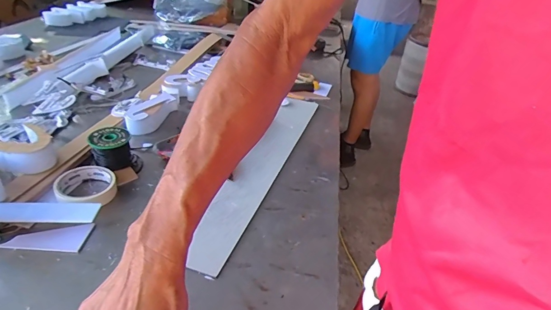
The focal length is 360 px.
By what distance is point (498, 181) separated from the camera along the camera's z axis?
187mm

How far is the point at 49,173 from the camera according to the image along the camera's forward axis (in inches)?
23.39

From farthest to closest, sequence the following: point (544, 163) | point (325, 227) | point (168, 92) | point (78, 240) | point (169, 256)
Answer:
point (168, 92) > point (325, 227) > point (78, 240) > point (169, 256) > point (544, 163)

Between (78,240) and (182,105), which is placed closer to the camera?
(78,240)

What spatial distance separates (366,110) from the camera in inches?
78.06

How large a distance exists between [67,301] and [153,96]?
51.2 centimetres

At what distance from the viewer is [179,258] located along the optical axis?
0.298 metres

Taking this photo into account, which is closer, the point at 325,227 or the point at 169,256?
the point at 169,256

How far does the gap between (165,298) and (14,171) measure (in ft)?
1.545

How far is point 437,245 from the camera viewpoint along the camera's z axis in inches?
8.83

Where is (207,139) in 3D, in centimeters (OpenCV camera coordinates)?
(-6.2, -1.4, 31.9)

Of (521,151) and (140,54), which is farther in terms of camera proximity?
(140,54)

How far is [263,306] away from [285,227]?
14.6 centimetres

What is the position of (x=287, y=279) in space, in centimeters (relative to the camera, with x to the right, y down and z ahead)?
(1.6, 17.0, 48.6)

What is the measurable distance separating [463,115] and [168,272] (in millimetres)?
246

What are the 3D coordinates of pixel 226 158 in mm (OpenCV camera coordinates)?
(-46, 4, 333)

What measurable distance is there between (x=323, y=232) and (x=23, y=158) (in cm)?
49.9

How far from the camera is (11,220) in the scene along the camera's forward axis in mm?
500

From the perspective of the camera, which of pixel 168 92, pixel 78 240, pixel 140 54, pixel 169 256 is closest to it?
pixel 169 256

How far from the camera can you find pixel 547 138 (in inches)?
6.45

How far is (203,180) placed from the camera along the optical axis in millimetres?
314

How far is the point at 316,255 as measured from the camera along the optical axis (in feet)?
1.727

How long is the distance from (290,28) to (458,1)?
0.155 m
